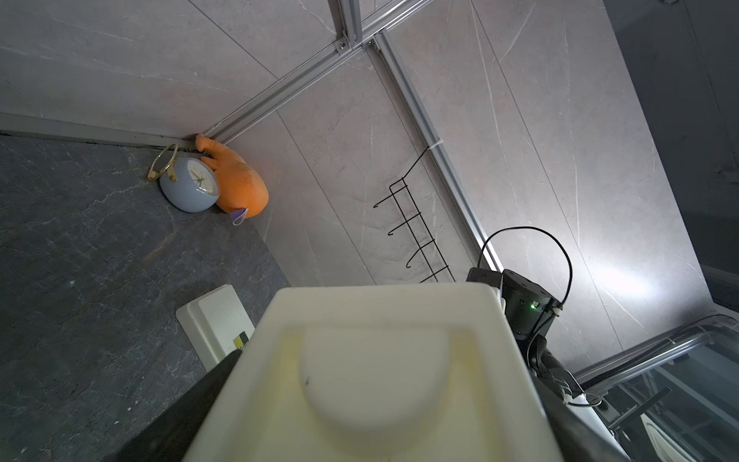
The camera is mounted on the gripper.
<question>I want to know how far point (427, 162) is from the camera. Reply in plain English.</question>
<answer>65cm.</answer>
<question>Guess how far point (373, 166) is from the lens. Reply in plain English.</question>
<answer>Approximately 66cm.</answer>
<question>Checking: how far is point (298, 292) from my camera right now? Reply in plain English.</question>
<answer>The depth is 10cm.</answer>
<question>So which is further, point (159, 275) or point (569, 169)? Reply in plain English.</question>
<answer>The farther one is point (569, 169).</answer>
